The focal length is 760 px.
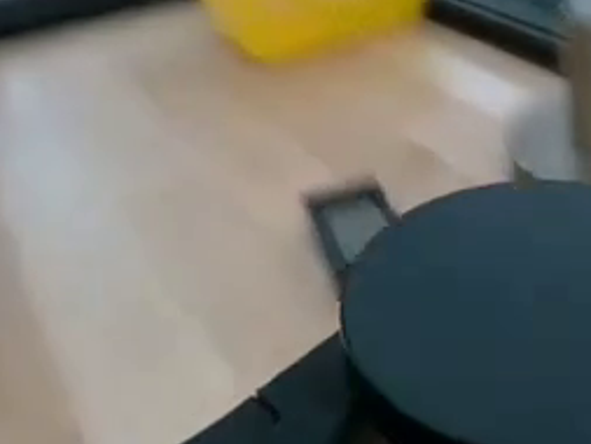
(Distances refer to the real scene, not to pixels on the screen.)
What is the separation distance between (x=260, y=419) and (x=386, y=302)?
18 millimetres

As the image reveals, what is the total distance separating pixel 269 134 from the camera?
0.427 metres

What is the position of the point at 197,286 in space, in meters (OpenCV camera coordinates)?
(-0.037, 0.025, 0.318)

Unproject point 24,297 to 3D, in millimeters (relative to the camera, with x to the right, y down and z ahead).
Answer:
(-105, 30, 334)

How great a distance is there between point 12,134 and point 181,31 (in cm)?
17.1

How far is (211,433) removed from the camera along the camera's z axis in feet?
0.231

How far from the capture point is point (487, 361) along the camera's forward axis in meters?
0.071

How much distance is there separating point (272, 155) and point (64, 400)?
0.563ft

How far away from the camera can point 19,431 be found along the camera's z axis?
26.9cm

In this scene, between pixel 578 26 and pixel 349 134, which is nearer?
pixel 578 26

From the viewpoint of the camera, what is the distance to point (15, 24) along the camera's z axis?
25.07 inches

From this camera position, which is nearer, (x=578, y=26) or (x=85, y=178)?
(x=578, y=26)

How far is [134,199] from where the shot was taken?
38.9cm

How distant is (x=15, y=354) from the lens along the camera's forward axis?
304mm

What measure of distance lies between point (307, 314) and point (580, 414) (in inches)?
8.99

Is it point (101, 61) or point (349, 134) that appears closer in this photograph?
point (349, 134)

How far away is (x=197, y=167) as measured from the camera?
408 millimetres
